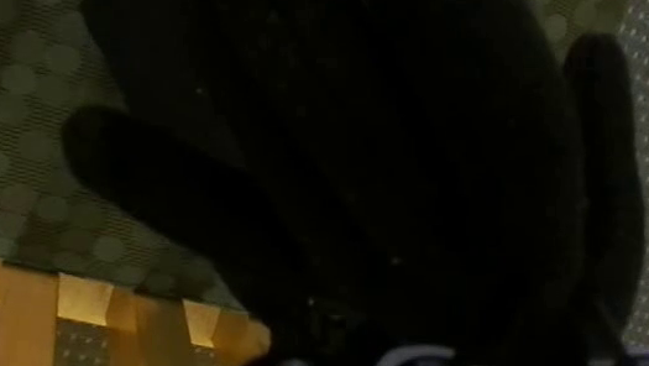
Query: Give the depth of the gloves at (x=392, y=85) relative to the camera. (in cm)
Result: 16.1 centimeters
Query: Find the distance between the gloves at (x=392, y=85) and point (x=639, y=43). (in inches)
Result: 47.1 inches
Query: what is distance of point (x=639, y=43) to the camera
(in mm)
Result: 1263 millimeters
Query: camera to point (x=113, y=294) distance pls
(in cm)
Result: 45.2 centimeters
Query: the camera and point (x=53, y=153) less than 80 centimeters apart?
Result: Yes
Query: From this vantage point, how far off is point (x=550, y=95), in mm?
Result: 155 millimeters
